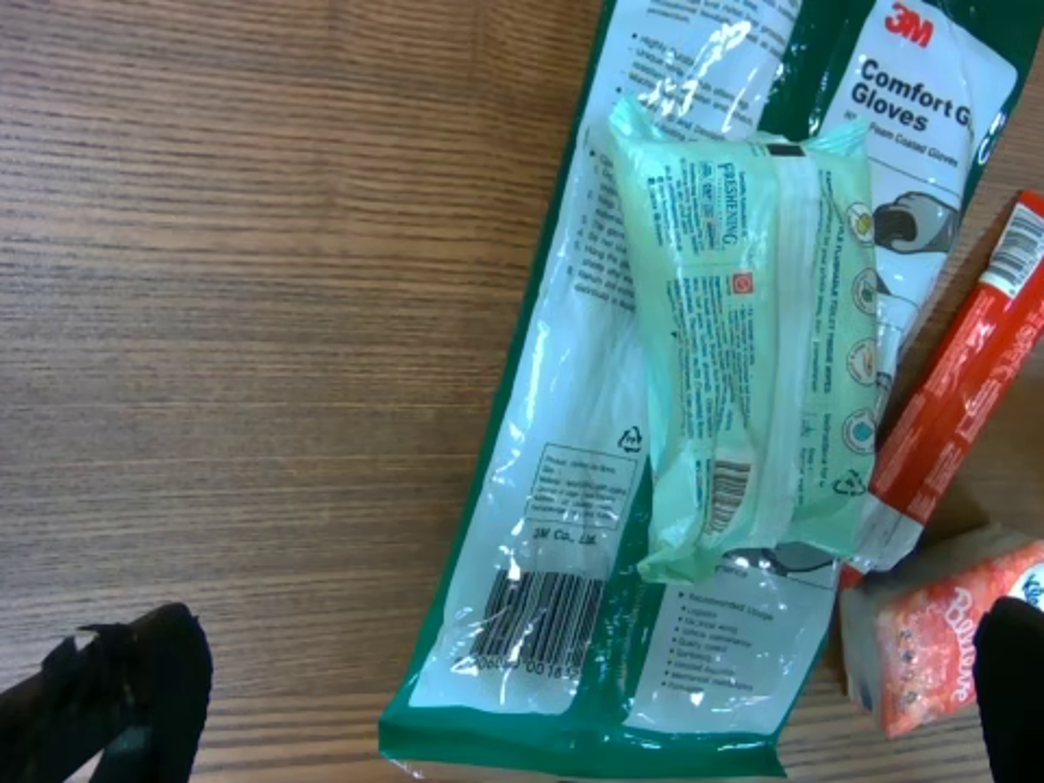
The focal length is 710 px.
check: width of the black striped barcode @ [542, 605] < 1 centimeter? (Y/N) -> N
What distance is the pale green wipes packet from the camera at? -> about 18 centimeters
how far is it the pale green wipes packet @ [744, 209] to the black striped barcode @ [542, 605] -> about 12 centimeters
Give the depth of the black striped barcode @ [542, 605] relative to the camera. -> about 21 centimeters
